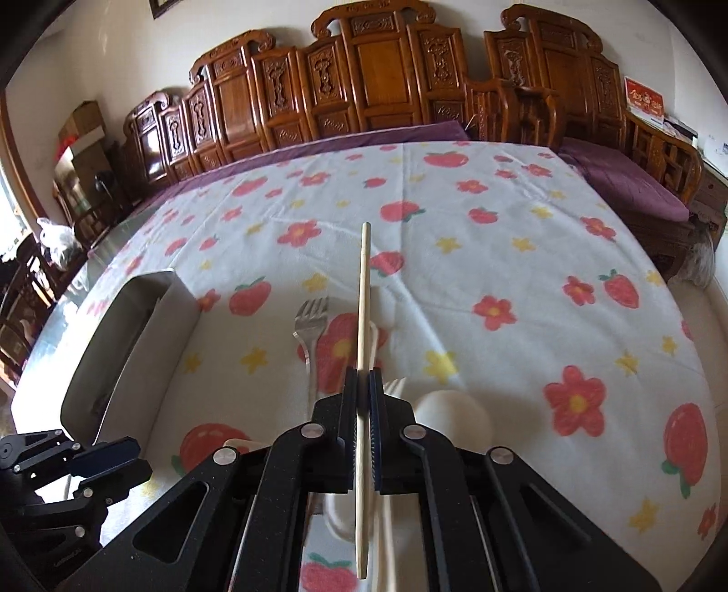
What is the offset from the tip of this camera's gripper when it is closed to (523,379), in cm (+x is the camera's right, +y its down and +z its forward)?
(10.9, 1.3, 3.6)

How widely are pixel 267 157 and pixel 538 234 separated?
1109mm

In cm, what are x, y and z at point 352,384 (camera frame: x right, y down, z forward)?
(-0.4, 3.0, 10.7)

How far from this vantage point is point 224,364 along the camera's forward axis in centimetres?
22.2

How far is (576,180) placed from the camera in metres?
0.331

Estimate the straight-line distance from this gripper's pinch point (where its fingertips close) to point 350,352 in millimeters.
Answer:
80

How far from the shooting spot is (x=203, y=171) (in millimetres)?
1222

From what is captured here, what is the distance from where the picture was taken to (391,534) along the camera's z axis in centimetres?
11.7

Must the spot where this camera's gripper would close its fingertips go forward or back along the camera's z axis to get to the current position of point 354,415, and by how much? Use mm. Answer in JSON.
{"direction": "back", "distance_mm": 41}

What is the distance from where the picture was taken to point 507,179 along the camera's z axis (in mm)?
346

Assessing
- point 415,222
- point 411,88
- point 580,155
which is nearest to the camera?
point 415,222

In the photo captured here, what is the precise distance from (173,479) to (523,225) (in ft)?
1.381

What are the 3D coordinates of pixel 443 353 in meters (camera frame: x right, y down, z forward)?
(0.058, 0.033, 0.193)

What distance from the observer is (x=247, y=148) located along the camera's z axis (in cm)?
112.5

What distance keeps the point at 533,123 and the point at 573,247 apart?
0.614 m

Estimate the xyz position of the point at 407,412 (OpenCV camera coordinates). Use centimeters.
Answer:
(1.6, 3.7, 9.3)

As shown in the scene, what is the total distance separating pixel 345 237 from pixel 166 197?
1.350 metres

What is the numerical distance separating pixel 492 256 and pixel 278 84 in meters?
1.263

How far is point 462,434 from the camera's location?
136 millimetres

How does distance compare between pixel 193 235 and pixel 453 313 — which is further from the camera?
pixel 193 235

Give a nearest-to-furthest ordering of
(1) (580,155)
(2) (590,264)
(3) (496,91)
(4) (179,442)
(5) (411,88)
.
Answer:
1. (4) (179,442)
2. (2) (590,264)
3. (3) (496,91)
4. (1) (580,155)
5. (5) (411,88)

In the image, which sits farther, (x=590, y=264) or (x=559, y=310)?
(x=590, y=264)

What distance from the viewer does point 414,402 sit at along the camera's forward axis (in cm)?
17.3

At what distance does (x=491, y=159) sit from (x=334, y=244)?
1.086ft

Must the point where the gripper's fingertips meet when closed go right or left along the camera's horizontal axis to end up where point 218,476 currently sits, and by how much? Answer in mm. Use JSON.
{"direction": "left", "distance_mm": 39}

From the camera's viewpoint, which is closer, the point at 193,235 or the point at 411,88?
the point at 193,235

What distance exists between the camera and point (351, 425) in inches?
3.29
